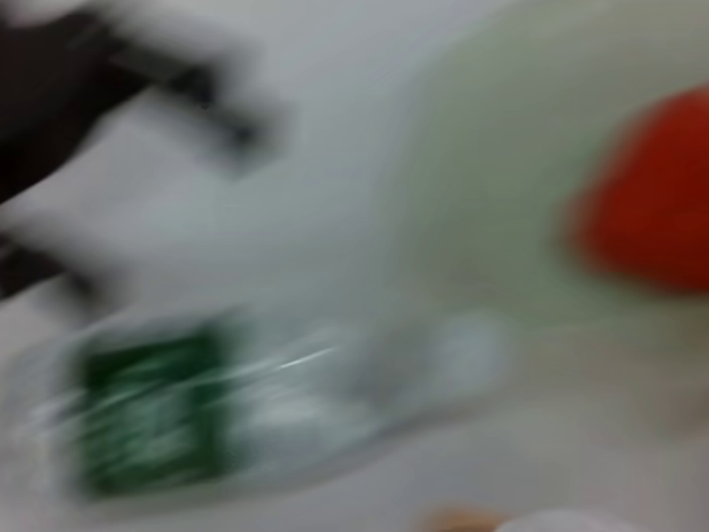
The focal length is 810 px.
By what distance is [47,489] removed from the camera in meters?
0.330

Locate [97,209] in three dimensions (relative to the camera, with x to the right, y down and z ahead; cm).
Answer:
(-13.2, -2.9, 42.3)

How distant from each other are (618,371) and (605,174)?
0.374 ft

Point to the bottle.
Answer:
(232, 413)

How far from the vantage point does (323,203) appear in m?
0.423

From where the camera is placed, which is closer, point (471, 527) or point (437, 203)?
point (471, 527)

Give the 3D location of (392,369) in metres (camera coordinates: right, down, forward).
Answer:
(0.017, 0.046, 0.361)

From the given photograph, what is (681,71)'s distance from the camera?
1.417 feet

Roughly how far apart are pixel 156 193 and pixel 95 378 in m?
0.112

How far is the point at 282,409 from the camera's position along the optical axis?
34.9cm

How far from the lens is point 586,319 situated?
1.234ft

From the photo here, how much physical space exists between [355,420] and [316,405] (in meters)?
0.018

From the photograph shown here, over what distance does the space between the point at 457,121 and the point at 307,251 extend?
117 millimetres

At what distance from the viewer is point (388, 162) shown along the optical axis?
1.434ft

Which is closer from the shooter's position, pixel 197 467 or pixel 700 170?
pixel 197 467

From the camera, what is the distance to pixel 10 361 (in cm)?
36.7

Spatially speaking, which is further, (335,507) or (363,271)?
(363,271)

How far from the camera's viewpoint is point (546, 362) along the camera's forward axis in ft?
1.191
